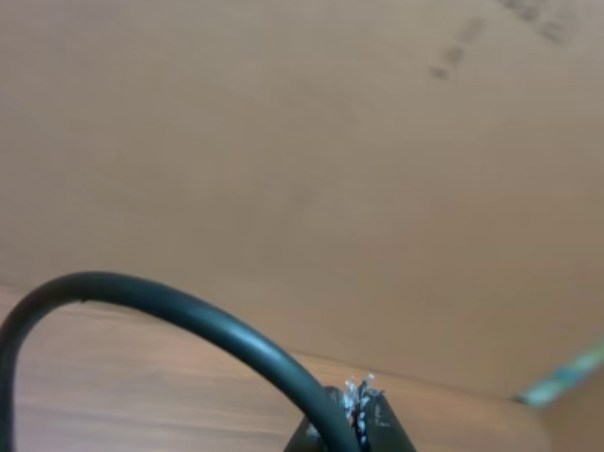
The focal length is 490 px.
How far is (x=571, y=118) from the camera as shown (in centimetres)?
60.4

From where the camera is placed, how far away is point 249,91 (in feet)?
1.841

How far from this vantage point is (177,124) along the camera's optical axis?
581mm

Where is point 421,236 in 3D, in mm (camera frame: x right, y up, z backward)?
(177, -16, -711)

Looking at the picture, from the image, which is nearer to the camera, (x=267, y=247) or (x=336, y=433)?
(x=336, y=433)

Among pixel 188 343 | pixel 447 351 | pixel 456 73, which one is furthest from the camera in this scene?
pixel 447 351

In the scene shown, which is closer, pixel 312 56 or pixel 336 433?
pixel 336 433

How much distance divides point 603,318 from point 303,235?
2.035 feet

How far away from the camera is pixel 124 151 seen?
598 mm

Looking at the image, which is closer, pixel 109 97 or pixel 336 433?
pixel 336 433

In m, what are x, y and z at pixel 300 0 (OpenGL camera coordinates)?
(0.000, 0.228, -0.507)

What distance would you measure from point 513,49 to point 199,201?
16.65 inches

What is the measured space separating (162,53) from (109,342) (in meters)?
0.403

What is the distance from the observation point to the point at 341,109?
58.1 cm

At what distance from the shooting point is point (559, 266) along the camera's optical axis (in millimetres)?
773

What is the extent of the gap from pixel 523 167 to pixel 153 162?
1.566ft

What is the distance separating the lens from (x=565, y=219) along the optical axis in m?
0.711

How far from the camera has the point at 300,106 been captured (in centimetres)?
57.6

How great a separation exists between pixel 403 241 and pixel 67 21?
48.1cm

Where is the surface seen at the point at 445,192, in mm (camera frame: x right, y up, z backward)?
(199, 46, -665)

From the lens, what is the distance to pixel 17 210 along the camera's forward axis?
63.6 centimetres

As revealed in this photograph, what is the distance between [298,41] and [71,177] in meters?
0.312

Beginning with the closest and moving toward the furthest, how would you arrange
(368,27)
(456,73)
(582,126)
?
(368,27) → (456,73) → (582,126)
